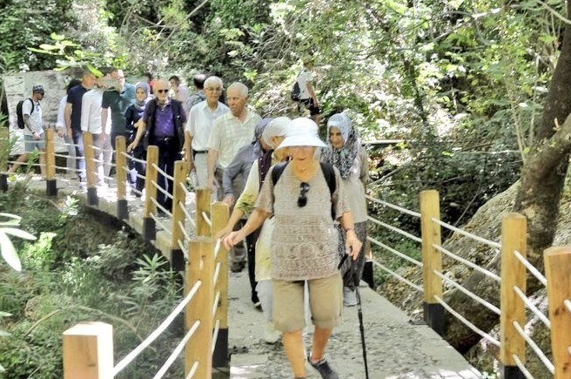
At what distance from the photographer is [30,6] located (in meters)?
17.4

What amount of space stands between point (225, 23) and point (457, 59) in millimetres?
7405

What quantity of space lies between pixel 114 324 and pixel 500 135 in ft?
17.5

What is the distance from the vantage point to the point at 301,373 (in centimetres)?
506

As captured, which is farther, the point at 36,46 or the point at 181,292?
the point at 36,46

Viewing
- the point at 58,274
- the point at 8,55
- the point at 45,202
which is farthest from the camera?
the point at 8,55

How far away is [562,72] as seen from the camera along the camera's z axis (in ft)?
19.7

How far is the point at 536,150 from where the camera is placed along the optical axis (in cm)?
622

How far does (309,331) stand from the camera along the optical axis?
21.7 feet

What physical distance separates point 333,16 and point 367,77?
1.28 m

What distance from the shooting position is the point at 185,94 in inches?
435

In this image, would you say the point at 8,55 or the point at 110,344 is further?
the point at 8,55

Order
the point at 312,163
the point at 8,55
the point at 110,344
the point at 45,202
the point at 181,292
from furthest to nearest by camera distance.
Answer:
the point at 8,55 > the point at 45,202 > the point at 181,292 > the point at 312,163 > the point at 110,344

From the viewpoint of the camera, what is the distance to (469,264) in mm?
5699

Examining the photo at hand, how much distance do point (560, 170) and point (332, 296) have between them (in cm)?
227

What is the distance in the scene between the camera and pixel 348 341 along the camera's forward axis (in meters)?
6.36

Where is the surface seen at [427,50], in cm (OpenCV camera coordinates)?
(179, -175, 1038)

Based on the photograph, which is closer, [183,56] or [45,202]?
[45,202]

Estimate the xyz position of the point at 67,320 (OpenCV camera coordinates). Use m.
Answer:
(-2.35, 1.40, 9.02)

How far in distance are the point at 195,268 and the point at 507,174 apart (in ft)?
22.5

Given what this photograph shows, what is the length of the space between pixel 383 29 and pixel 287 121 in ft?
16.4

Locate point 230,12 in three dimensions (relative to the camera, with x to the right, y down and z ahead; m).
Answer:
(-1.14, -3.63, 16.96)

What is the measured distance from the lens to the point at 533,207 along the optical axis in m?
6.27
